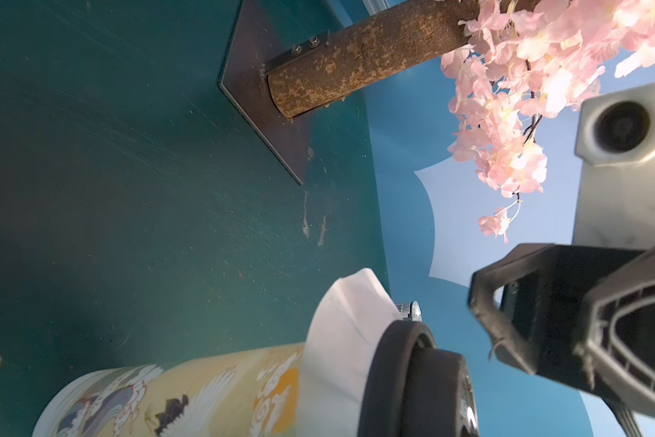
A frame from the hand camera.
lateral correction for the crane-print cup located at (125, 420): Left.
the dark base plate located at (255, 42) alignment move from the tool axis: Left 79 mm, up 102 mm.
fingertip approach offset of the crane-print cup located at (125, 420): 25 mm.
